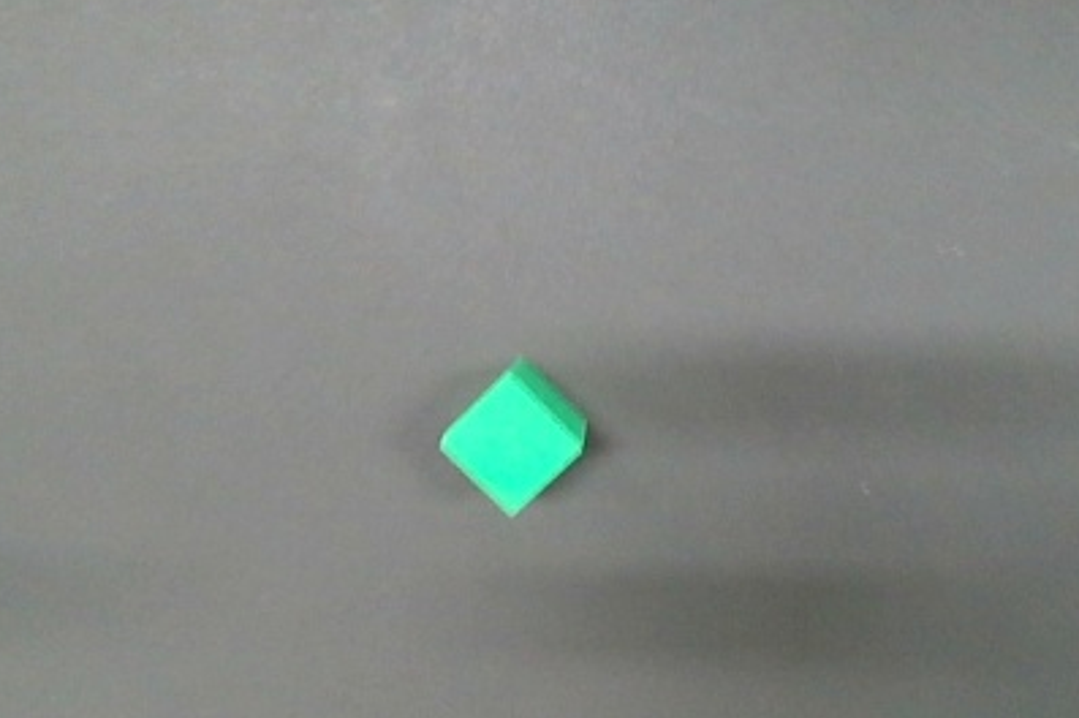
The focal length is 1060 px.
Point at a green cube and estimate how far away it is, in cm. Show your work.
Position in the image: (520, 436)
Edges: (479, 399), (555, 476)
Size in the image = sqrt((555 - 479)^2 + (476 - 399)^2) = 108 px
True size: about 3.6 cm
Depth = focal length * true size / size in the image = 1060 * 3.6 / 108 = 35.3 cm
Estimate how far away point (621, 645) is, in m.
0.409
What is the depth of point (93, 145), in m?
0.365
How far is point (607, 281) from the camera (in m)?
0.369
